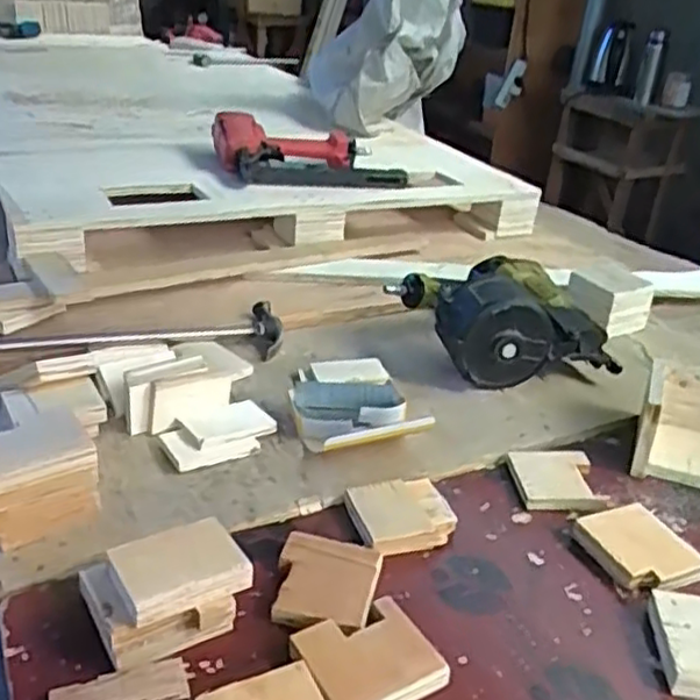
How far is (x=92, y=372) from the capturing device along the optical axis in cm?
82.6

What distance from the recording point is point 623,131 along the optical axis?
2.422 metres

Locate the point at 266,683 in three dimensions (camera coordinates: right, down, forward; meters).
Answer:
(-0.058, 0.232, 0.544)

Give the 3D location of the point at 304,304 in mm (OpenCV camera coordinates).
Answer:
(-65, -65, 1087)

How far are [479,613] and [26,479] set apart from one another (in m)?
0.392

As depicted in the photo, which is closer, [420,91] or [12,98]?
[12,98]

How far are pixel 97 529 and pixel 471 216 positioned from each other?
3.137 ft

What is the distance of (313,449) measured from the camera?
2.724ft

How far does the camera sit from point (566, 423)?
910mm

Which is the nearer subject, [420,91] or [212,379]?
[212,379]

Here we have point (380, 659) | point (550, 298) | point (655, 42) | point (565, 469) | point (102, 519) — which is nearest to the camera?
point (380, 659)

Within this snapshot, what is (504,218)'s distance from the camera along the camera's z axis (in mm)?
1400

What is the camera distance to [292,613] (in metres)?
0.612

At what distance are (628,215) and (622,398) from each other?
67.33 inches

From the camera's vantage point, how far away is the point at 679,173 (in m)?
2.436

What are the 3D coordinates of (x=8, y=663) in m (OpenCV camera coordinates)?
(-0.246, 0.226, 0.565)

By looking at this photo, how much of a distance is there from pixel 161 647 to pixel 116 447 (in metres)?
0.277

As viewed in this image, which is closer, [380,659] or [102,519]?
[380,659]

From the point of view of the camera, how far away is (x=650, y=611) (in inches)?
25.19

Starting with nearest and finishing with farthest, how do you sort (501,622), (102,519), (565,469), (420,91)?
1. (501,622)
2. (102,519)
3. (565,469)
4. (420,91)

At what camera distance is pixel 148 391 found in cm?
79.3

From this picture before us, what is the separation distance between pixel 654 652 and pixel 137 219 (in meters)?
0.836

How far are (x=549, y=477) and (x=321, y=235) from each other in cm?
62.4
